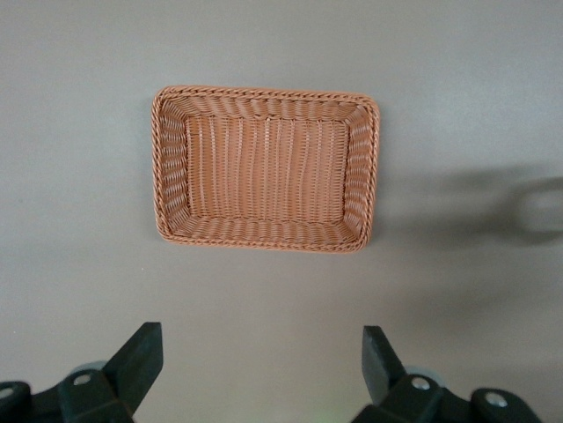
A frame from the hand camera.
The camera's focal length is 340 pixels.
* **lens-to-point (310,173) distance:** 58.4 cm
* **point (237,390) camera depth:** 66.9 cm
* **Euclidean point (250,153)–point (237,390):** 46.0 cm
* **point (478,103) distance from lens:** 55.9 cm
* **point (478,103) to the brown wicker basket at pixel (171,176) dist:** 52.1 cm
